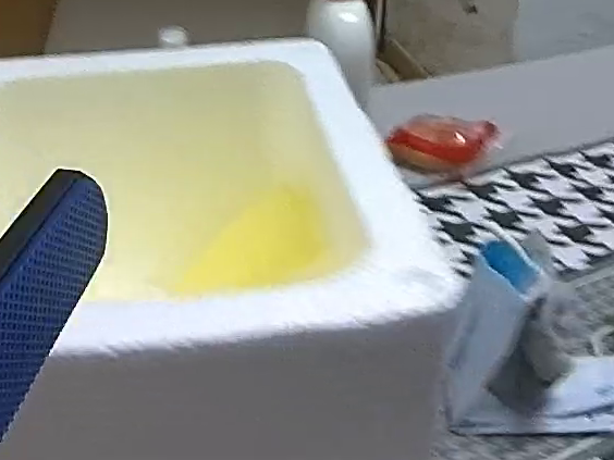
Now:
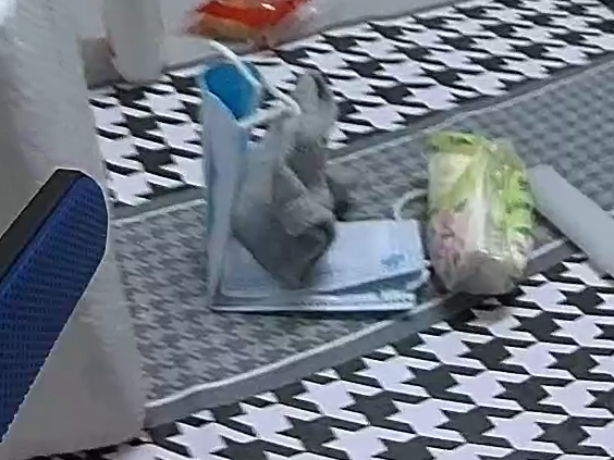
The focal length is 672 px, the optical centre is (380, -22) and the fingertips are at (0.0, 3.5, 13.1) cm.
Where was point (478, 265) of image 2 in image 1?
out of view
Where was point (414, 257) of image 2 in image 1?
out of view
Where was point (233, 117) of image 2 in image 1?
[515, 291]
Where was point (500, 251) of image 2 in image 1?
out of view
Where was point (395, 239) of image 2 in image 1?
[605, 374]
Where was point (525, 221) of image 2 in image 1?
out of view
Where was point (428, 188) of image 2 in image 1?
out of view
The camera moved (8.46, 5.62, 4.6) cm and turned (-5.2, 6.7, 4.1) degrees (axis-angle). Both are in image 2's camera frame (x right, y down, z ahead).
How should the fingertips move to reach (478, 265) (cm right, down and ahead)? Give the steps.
In image 1: out of view, so can't triangulate
Depth by eye ≈ 23.6 cm
Right of the camera ≈ 3.7 cm
Down from the camera ≈ 10.9 cm
Offset = (right, down, depth) - fingertips = (3.7, 10.9, 23.6) - (0.0, 3.5, 13.1) = (3.7, 7.4, 10.5) cm
Is that point where the fingertips would close? no
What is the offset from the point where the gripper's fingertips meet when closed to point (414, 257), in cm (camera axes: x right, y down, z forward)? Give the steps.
In image 1: out of view, so can't triangulate
Depth by eye ≈ 25.3 cm
Right of the camera ≈ 1.3 cm
Down from the camera ≈ 11.2 cm
Offset = (right, down, depth) - fingertips = (1.3, 11.2, 25.3) - (0.0, 3.5, 13.1) = (1.3, 7.7, 12.2) cm
Is that point where the fingertips would close? no
